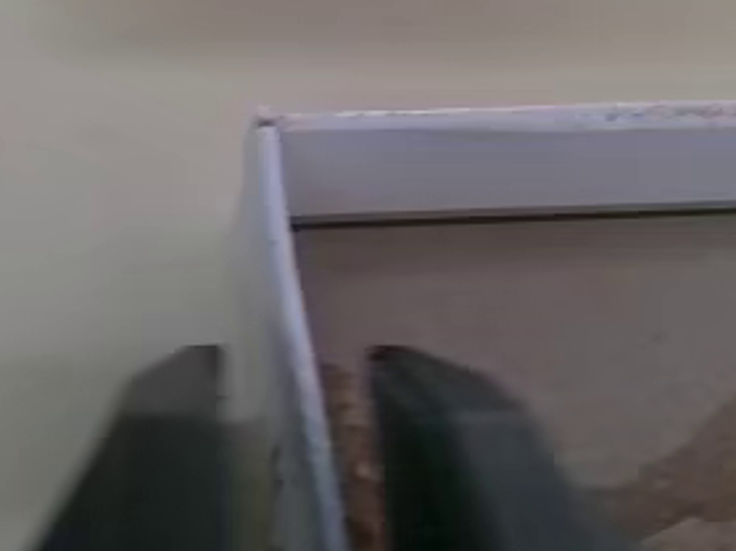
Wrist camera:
Operator: How far is the surface at (494, 175) from me, looking through this camera? Answer in a sentence.
Robot: Looking through the camera, the surface at (494, 175) is about 11.9 centimetres away.
Operator: The surface at (436, 241) is how far from the camera? Answer in a sentence.
Robot: The surface at (436, 241) sits 12.3 centimetres from the camera.
Operator: Depth ordering question: the surface at (626, 370) in front of the surface at (275, 359) relative to the camera? Reply YES or NO.
Robot: NO.
